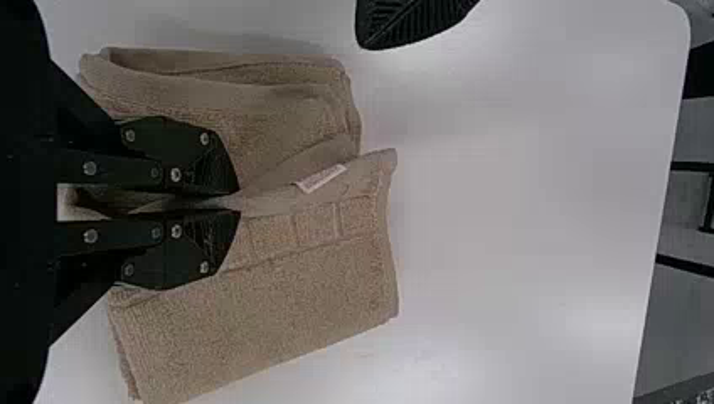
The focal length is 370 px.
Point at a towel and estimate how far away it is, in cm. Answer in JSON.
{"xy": [298, 292], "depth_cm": 25.5}
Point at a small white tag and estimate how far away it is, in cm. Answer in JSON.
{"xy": [310, 184], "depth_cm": 23.7}
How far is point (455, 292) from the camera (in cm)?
36.0
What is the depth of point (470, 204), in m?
0.354
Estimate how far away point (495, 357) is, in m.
0.393
